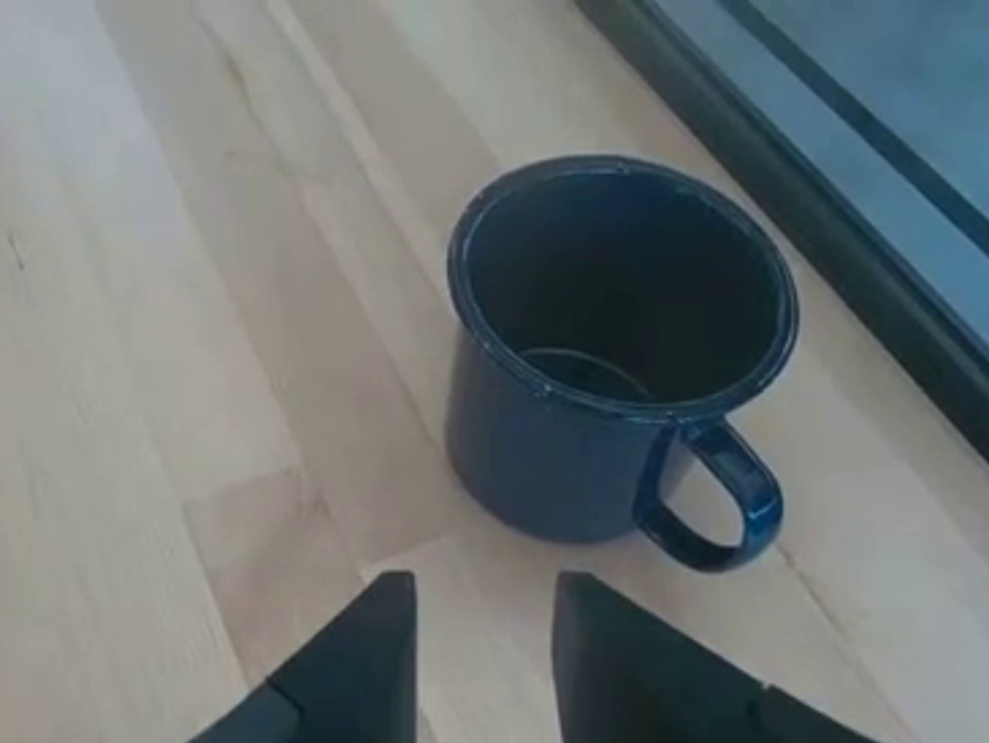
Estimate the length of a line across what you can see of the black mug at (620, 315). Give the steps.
True size ≈ 12.6 cm
Opposite edges: (601, 540), (634, 159)
Size in the image = sqrt((634 - 601)^2 + (540 - 159)^2) = 382 px
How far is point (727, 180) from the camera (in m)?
0.417
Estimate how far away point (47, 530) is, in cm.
30.1
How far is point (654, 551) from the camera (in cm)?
31.2
